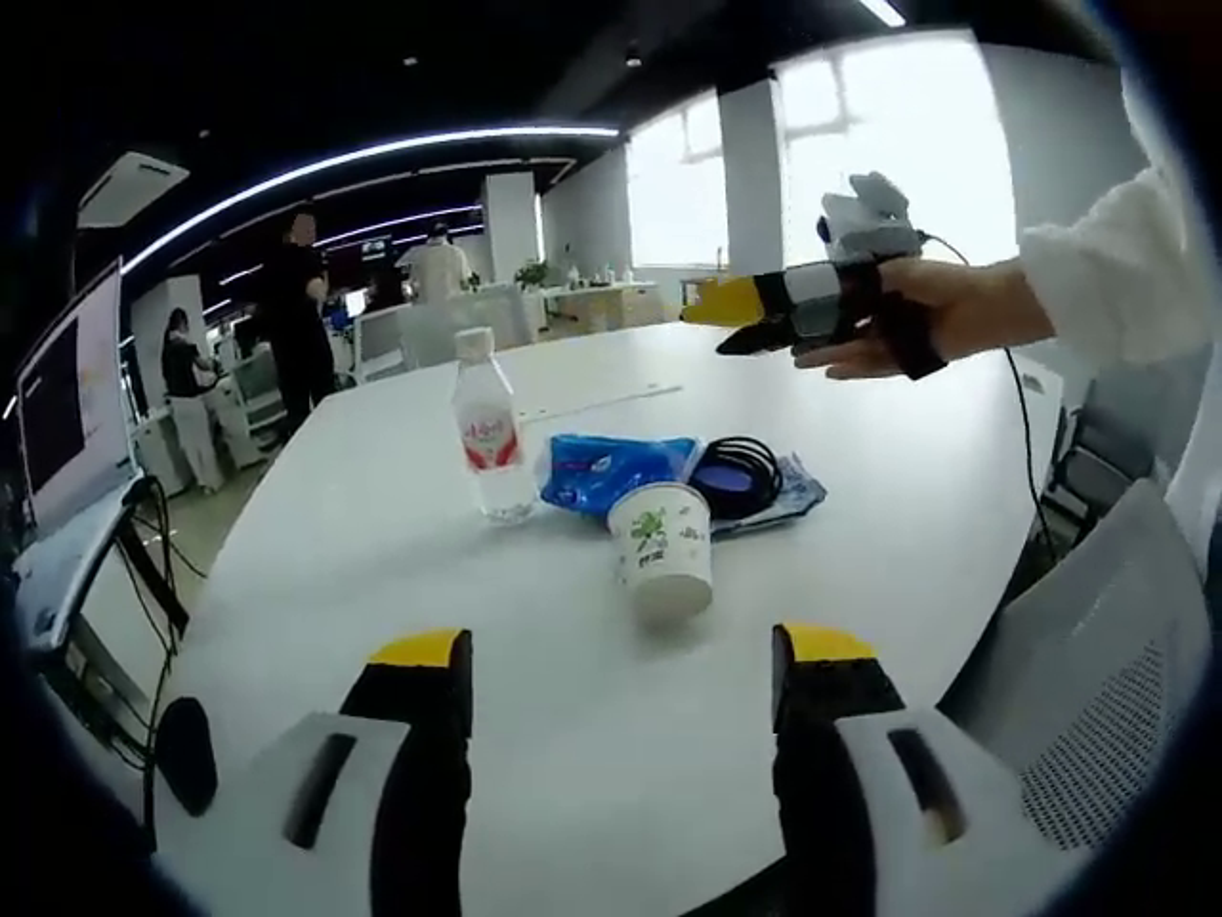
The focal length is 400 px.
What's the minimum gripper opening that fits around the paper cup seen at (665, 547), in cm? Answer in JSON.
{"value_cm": 6.1}

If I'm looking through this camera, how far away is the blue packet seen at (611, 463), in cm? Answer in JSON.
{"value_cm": 35.2}

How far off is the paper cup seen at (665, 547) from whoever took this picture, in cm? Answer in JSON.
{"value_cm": 23.8}

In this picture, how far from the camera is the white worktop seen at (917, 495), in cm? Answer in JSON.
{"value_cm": 34.2}

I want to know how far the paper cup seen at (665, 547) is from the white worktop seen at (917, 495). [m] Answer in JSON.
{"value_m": 0.305}

